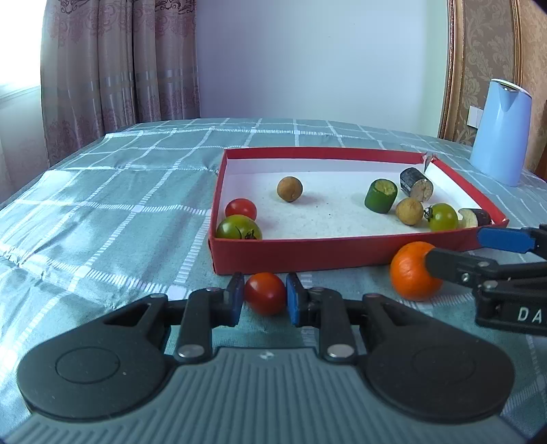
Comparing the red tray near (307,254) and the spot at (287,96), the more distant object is the spot at (287,96).
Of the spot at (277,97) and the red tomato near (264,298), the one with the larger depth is the spot at (277,97).
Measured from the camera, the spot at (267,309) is 14.0 cm away.
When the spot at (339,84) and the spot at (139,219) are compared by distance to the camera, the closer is the spot at (139,219).
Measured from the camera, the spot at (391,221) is 24.5 cm away.
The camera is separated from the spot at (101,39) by 59.6 cm.
